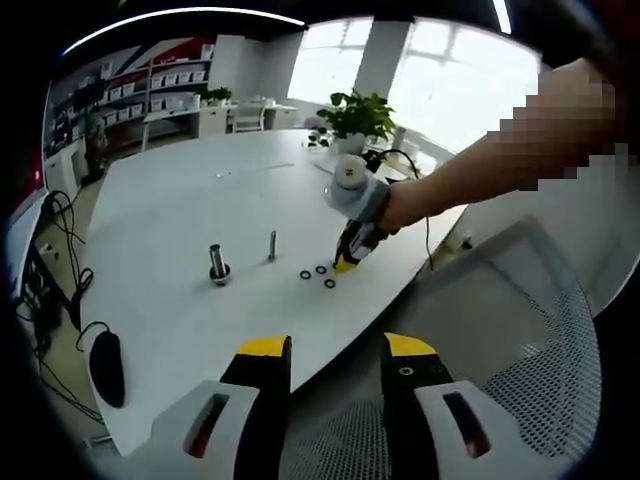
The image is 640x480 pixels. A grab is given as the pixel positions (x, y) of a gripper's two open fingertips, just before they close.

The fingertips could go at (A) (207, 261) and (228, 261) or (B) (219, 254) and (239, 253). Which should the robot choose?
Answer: A

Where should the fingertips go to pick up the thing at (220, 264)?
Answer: [[202, 260], [233, 266]]

